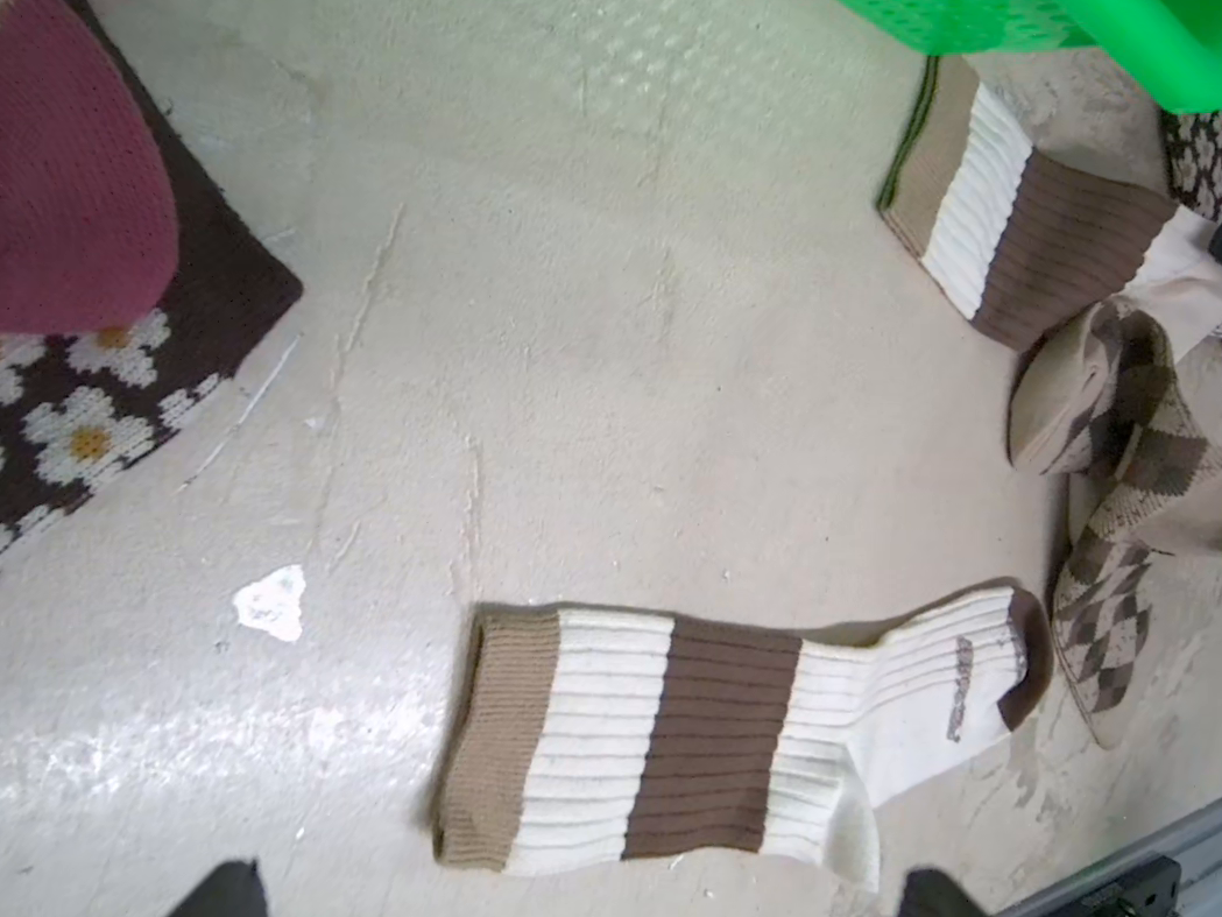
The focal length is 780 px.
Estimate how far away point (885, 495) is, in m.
0.300
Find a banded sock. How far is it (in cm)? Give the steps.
Position in the image: (1032, 235)
Edges: (984, 332), (1089, 173)
Span in the image = √((1089 - 984)² + (332 - 173)²) = 191 px
Real span ≈ 7.4 cm
Depth = focal length × real span / span in the image = 780 × 7.4 / 191 = 30.2 cm
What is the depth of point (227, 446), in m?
0.175
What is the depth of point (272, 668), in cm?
18.6
